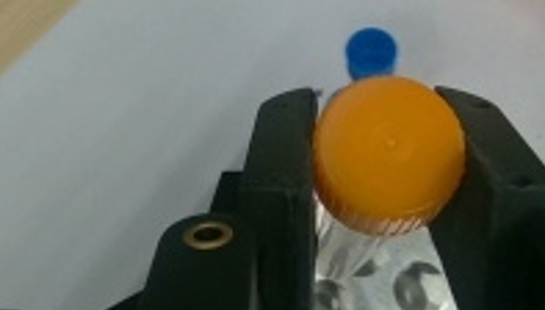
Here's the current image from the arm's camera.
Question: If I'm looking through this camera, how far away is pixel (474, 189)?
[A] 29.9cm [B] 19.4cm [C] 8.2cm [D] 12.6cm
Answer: [C]

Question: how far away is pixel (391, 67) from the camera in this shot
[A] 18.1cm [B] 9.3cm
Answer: [A]

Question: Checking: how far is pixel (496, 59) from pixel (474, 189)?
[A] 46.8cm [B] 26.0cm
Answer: [B]

